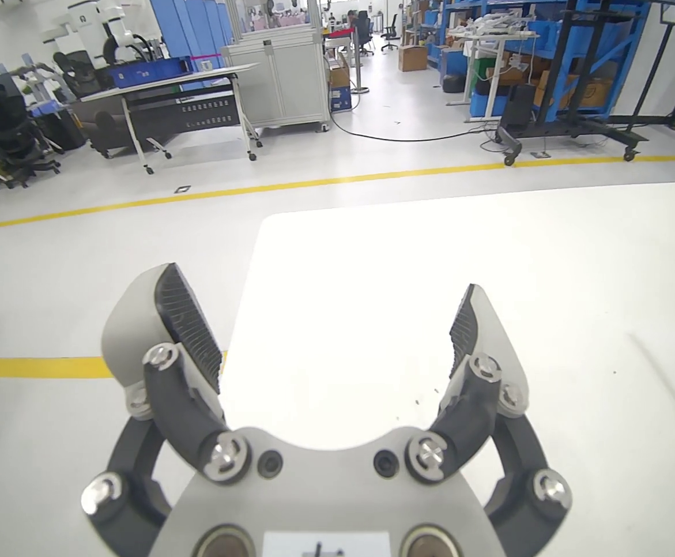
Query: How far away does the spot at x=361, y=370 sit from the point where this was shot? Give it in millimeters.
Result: 297 millimeters.
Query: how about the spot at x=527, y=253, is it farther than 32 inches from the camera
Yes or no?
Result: no
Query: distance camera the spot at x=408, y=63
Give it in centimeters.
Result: I'd say 507.4 centimeters.
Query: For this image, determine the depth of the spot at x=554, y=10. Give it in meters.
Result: Roughly 2.182 meters from the viewpoint.
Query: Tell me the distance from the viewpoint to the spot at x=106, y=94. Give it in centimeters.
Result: Estimated at 220.0 centimeters.
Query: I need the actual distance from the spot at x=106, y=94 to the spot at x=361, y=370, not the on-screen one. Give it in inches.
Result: Close to 128.6 inches.
